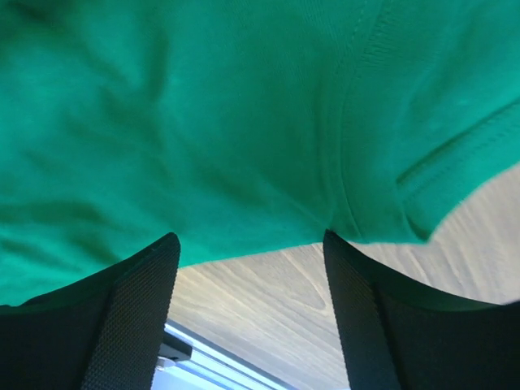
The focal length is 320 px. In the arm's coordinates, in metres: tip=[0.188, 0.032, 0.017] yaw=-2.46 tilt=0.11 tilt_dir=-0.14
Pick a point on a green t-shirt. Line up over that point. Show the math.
Green t-shirt: pixel (240, 126)
Going straight down, the gripper lands at: (250, 227)
Error right in the picture ≈ -0.002 m
Error up in the picture ≈ 0.053 m
Picture right, in the arm's axes = (cos(yaw), sin(yaw)) = (cos(-2.46), sin(-2.46)) = (-0.777, -0.630)
Picture up, in the arm's axes = (-sin(yaw), cos(yaw)) = (0.630, -0.777)
Move = error right × picture right + error up × picture up = -0.002 × (-0.777, -0.630) + 0.053 × (0.630, -0.777) = (0.035, -0.040) m
Target = tip + move = (0.188, 0.032) + (0.035, -0.040) = (0.223, -0.008) m
Length of the move = √(0.035² + (-0.040)²) = 0.053 m
Lined up before the move (within 0.02 m)? 0.053 ≥ 0.02, so no
